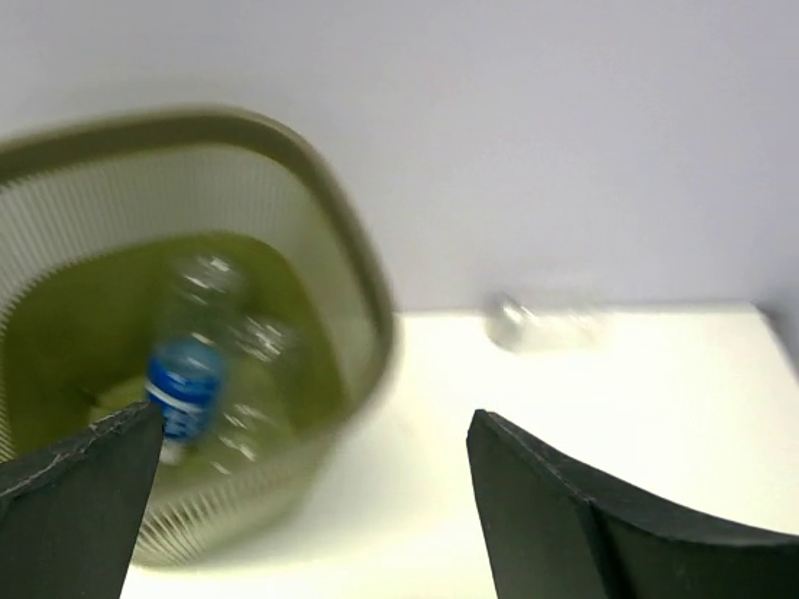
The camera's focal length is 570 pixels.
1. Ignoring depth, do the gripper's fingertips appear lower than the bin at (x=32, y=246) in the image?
Yes.
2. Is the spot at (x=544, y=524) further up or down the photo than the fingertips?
Down.
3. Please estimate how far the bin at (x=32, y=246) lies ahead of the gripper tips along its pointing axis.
About 222 mm.
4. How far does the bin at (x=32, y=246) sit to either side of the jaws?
Left: 207 mm.
